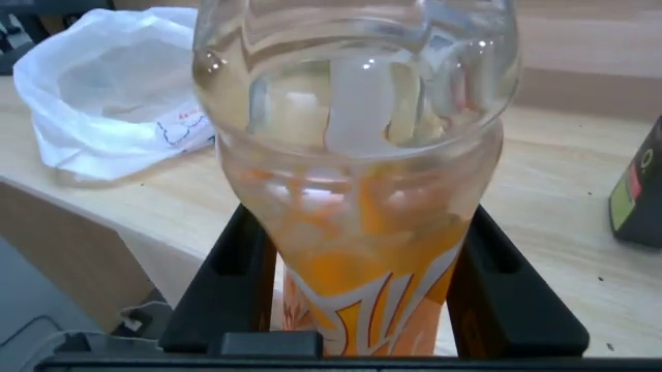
Work out how far point column 588, row 29 is from point column 84, row 121. [inches]
Answer:
28.2 inches
Which is further into the scene, point column 641, row 42 or point column 185, row 244?
Answer:
point column 641, row 42
What's the camera depth reading for point column 78, row 60, in inches?
Answer:
19.0 inches
Check if point column 594, row 278 is closer to camera than point column 588, row 29. (Y/N)
Answer:
Y
Order point column 84, row 121 and point column 605, row 236 by distance to the camera: which is closest?
Answer:
point column 605, row 236
